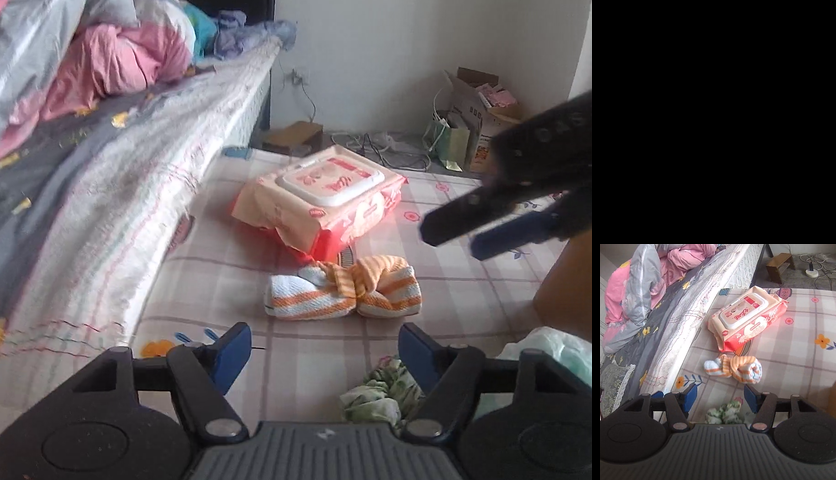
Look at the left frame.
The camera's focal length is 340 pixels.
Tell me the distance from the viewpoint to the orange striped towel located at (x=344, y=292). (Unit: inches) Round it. 11 inches.
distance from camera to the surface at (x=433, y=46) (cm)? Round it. 151 centimetres.
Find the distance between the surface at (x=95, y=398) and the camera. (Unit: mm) 61 millimetres.
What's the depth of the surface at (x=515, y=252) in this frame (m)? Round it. 0.37 metres.
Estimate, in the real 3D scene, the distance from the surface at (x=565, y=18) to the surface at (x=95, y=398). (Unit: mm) 1884 millimetres.
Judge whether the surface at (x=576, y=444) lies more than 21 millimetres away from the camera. Yes.
